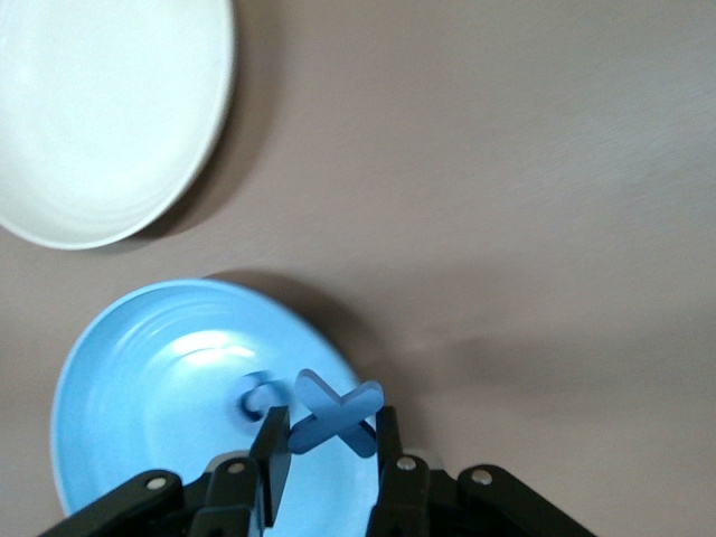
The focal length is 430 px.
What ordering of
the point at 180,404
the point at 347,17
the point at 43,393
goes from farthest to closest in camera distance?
the point at 43,393, the point at 180,404, the point at 347,17

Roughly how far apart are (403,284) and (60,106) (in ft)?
0.764

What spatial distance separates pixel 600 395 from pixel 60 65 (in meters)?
0.344

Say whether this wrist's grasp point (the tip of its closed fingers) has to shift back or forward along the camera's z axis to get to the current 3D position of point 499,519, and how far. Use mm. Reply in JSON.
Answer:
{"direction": "back", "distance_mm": 70}

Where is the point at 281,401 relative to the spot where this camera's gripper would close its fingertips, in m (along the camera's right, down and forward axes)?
(-0.030, 0.008, 0.061)

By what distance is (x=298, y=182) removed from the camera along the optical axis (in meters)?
0.223

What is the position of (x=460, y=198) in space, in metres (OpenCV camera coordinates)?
(0.047, -0.034, 0.202)

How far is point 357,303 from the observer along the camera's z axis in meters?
0.220

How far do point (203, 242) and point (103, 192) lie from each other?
72 millimetres

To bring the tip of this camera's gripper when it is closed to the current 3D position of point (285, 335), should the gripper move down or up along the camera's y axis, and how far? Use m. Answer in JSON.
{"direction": "up", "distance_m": 0.028}

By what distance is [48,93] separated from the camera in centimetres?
26.1

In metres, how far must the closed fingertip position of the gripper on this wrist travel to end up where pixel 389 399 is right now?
0.062

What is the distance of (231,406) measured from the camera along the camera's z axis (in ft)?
0.764

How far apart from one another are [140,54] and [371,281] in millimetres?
181

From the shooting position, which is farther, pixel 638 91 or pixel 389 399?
pixel 389 399

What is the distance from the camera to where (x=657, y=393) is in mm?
187

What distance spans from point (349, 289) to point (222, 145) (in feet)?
0.343

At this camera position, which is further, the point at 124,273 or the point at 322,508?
the point at 124,273

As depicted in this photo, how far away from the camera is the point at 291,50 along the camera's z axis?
0.717 ft

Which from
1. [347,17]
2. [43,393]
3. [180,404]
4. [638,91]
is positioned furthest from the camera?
[43,393]

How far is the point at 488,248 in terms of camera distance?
0.201 m

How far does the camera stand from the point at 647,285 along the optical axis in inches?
7.26

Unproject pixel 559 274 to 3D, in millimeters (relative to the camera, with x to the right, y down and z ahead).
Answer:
(89, 2, 193)

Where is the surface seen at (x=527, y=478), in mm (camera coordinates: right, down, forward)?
(80, 99, 204)

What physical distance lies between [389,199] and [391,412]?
104mm

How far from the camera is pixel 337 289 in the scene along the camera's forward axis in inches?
8.75
